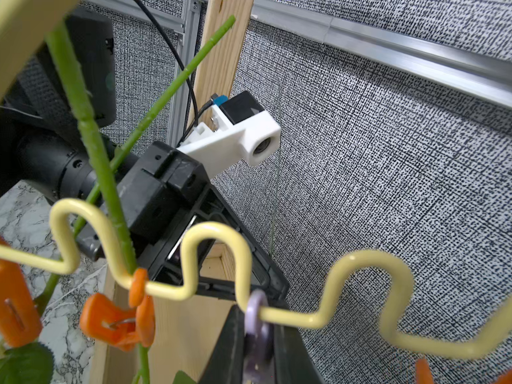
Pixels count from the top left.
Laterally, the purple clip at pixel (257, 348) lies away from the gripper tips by 1 mm left.
